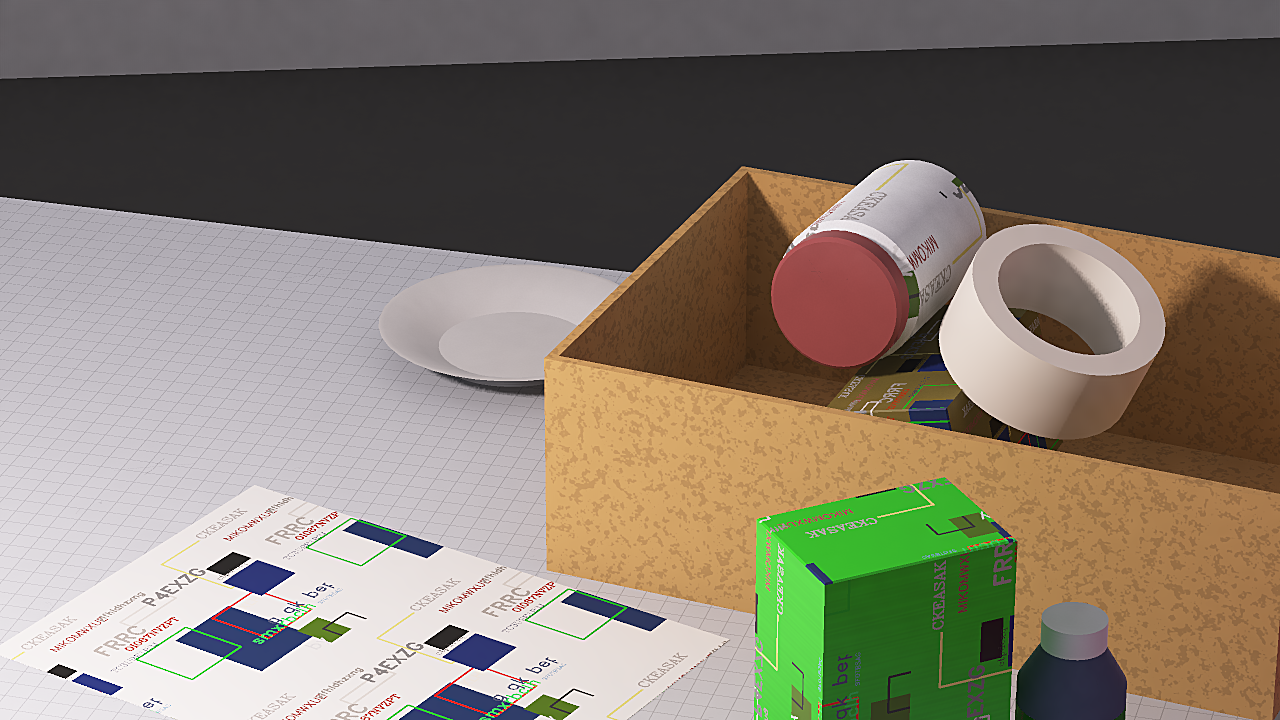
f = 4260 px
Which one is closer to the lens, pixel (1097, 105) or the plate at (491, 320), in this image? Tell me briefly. The plate at (491, 320) is closer.
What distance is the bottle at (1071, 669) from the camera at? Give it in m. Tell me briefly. 1.90 m or so.
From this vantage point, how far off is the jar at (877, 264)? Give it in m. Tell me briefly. Depth: 2.14 m.
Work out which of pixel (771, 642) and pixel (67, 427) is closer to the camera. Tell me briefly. I'd say pixel (771, 642).
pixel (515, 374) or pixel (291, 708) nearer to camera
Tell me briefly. Pixel (291, 708) is closer.
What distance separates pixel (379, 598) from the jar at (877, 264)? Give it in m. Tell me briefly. Around 0.30 m.
